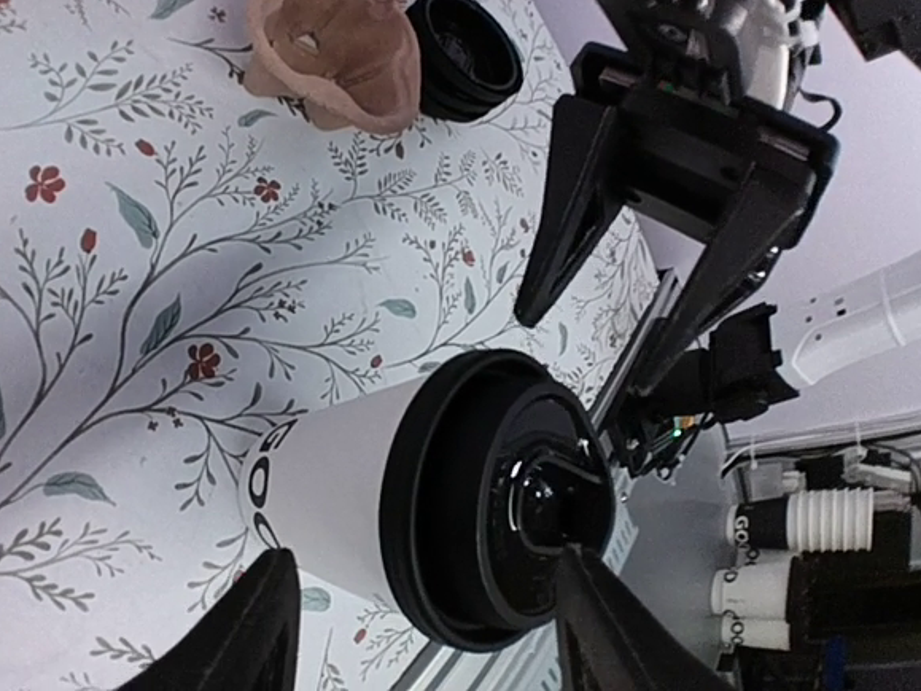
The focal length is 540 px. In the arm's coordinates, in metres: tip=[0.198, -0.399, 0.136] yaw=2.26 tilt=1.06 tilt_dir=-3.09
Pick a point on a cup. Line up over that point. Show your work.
Cup: at (436, 492)
Where the gripper would land: (178, 517)
Gap right in the image ≈ 0.016 m
Gap up in the image ≈ 0.016 m
Image right, in the arm's axes = (cos(yaw), sin(yaw)) = (cos(2.26), sin(2.26)) = (-0.636, 0.772)
Image up, in the arm's axes = (-sin(yaw), cos(yaw)) = (-0.772, -0.636)
Move = gap right × image right + gap up × image up = 0.016 × (-0.636, 0.772) + 0.016 × (-0.772, -0.636) = (-0.023, 0.002) m
Goal = tip + move = (0.198, -0.399) + (-0.023, 0.002) = (0.175, -0.397) m
Distance to move = √((-0.023)² + 0.002²) = 0.023 m
Lined up before the move (within 0.02 m)? 0.023 ≥ 0.02, so no
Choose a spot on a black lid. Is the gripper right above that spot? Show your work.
Black lid: at (492, 467)
Where the gripper would land: (178, 517)
Gap right in the image ≈ 0.024 m
Gap up in the image ≈ 0.022 m
Image right, in the arm's axes = (cos(yaw), sin(yaw)) = (cos(2.26), sin(2.26)) = (-0.636, 0.772)
Image up, in the arm's axes = (-sin(yaw), cos(yaw)) = (-0.772, -0.636)
Move = gap right × image right + gap up × image up = 0.024 × (-0.636, 0.772) + 0.022 × (-0.772, -0.636) = (-0.032, 0.005) m
Goal = tip + move = (0.198, -0.399) + (-0.032, 0.005) = (0.166, -0.394) m
Distance to move = √((-0.032)² + 0.005²) = 0.032 m
Lined up (within 0.02 m)? 0.032 ≥ 0.02, so no
